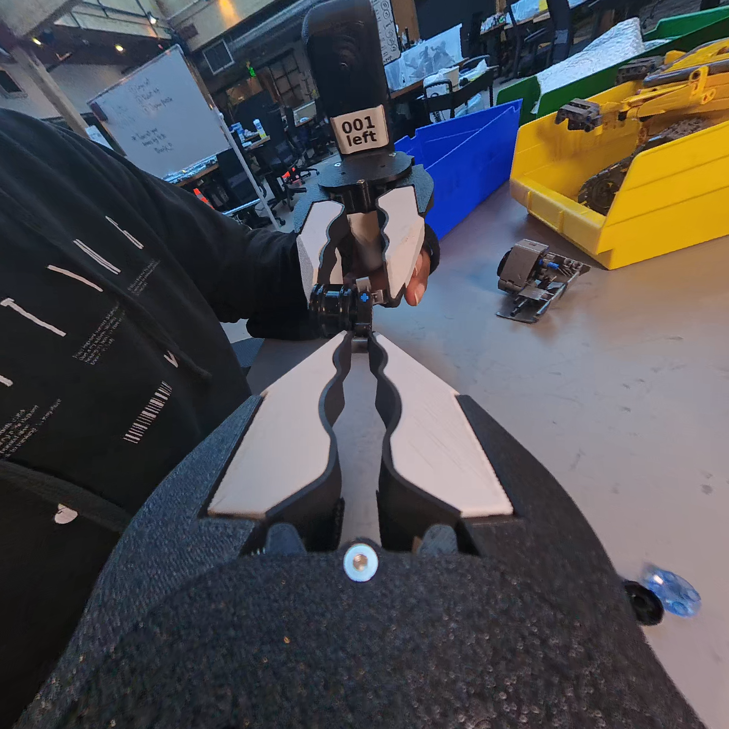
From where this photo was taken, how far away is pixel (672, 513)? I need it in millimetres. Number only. 154
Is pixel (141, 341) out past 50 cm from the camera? No.
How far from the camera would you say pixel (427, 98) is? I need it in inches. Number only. 72.5
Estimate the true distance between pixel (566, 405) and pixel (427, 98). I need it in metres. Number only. 2.319
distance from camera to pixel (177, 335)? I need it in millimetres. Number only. 287
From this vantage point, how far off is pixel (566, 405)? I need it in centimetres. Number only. 21.3
